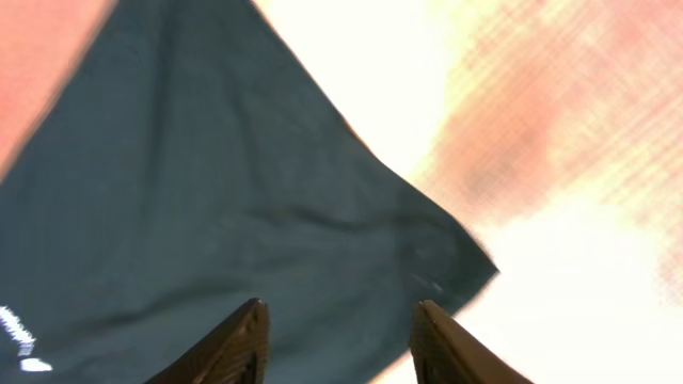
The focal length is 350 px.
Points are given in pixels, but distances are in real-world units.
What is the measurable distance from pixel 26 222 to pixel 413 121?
417mm

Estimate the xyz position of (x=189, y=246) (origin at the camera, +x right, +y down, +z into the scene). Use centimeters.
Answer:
(-14.4, 5.5, 33.4)

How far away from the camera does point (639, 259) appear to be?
259 mm

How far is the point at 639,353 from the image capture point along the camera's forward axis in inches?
10.64

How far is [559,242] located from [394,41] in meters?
0.20

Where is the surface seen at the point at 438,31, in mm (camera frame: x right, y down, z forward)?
(76, -121, 261)

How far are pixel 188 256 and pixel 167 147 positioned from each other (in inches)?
4.19

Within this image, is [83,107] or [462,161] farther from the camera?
[83,107]

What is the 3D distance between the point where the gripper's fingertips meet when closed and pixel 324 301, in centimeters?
23.1

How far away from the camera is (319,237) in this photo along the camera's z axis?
30.7cm

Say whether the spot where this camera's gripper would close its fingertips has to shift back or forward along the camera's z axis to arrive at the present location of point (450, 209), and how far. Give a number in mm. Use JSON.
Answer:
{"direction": "forward", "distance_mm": 186}

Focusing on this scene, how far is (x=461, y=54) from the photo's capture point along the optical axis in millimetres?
261

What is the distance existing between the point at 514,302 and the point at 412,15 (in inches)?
9.58

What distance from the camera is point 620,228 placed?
10.18 inches

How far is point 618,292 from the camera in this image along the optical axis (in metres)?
0.27

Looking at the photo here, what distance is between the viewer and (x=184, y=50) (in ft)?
0.99

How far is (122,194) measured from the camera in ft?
1.11

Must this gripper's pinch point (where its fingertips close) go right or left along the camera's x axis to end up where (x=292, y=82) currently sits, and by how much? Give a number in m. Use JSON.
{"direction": "left", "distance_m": 0.038}

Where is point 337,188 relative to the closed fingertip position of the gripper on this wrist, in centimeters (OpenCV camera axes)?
(0.0, -3.7, 20.2)

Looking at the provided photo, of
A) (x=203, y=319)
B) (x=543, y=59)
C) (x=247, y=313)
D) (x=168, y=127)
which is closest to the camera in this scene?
(x=247, y=313)

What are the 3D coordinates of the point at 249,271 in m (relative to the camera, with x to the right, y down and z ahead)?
(-0.084, 0.076, 0.326)

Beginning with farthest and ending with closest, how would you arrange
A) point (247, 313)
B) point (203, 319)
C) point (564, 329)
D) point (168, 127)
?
1. point (203, 319)
2. point (168, 127)
3. point (564, 329)
4. point (247, 313)

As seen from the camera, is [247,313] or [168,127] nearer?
[247,313]

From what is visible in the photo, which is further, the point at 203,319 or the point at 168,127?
the point at 203,319

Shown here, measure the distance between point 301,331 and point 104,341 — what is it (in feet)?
0.75

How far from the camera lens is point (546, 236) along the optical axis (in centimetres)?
27.0

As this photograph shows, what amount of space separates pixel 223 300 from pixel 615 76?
0.37m
